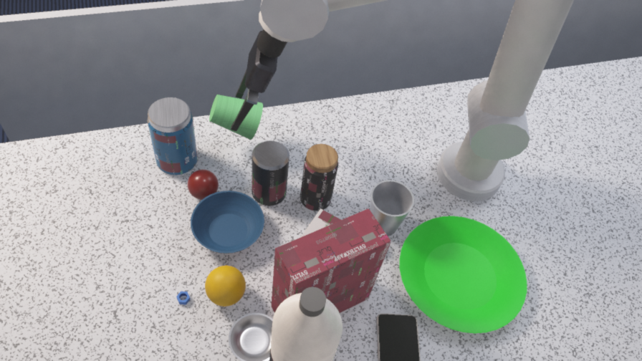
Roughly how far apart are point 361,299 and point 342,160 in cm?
31.1

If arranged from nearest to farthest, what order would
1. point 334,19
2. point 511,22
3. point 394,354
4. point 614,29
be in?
point 511,22, point 394,354, point 334,19, point 614,29

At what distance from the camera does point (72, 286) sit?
966 mm

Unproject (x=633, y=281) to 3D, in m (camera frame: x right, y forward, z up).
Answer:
(0.581, 1.079, -0.187)

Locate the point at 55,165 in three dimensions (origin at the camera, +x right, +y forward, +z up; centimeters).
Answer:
(-50.5, 110.2, 2.8)

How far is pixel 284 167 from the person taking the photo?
3.328ft

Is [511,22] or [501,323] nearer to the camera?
[511,22]

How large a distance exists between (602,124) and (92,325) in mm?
1133

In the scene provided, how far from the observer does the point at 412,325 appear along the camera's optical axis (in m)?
0.976

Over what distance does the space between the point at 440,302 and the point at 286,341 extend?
1.313 ft

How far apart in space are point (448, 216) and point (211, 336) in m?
0.484

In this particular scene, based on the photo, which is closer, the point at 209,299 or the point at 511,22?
the point at 511,22

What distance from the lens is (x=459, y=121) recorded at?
50.14 inches

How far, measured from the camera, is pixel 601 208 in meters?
1.171

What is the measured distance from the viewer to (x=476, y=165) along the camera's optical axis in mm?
1099

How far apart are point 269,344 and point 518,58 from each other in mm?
597

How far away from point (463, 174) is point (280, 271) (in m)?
0.474

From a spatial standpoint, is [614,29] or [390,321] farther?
[614,29]

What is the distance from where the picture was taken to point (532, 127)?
50.60 inches

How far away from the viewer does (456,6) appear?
1456 millimetres

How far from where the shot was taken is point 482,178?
113.4 cm

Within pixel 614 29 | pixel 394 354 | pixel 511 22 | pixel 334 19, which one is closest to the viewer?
pixel 511 22

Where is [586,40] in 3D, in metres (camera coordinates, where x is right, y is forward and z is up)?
(0.783, 1.709, 0.413)
